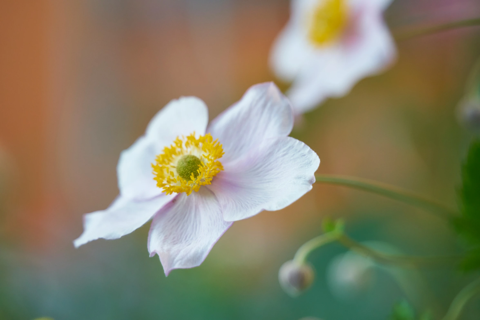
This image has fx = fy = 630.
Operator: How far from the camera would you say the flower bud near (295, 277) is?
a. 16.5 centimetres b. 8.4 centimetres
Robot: a.
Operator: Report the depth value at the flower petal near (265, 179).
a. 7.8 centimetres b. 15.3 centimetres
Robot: b.
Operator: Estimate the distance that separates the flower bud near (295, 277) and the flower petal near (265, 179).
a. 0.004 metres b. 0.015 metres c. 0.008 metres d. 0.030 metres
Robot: d.
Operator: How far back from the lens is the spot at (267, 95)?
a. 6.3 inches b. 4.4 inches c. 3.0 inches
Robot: a.
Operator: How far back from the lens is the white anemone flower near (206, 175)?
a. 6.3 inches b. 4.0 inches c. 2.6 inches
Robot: a.
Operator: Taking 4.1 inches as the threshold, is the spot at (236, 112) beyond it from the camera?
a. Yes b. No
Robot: a.
